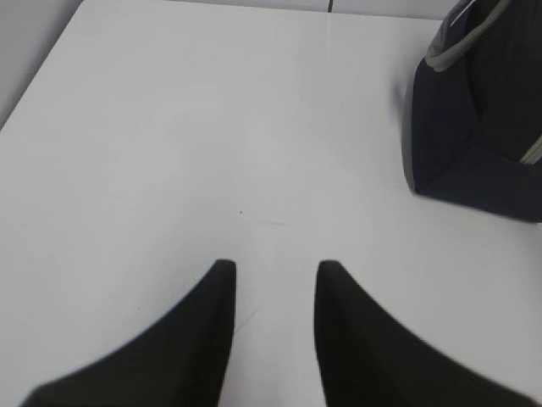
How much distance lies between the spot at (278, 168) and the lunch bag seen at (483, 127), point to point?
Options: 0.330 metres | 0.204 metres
0.204 metres
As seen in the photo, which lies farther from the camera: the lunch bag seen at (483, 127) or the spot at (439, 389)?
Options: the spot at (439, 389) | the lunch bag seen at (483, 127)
the lunch bag seen at (483, 127)
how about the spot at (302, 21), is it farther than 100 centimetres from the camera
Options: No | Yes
No
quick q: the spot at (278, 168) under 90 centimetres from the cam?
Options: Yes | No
Yes
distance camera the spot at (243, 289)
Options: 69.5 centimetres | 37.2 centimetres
37.2 centimetres
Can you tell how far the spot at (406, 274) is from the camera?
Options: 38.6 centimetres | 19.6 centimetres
38.6 centimetres
